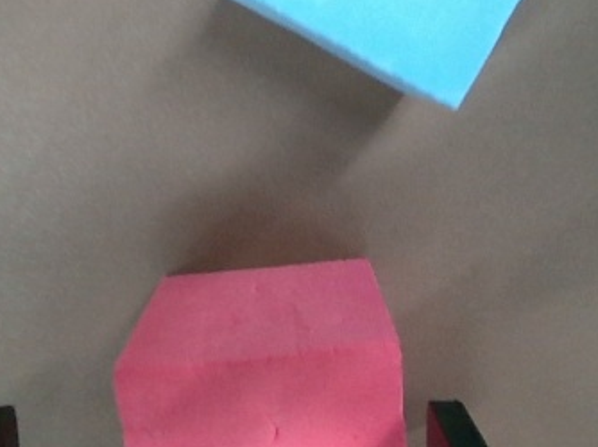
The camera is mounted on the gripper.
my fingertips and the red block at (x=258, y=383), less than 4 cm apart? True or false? True
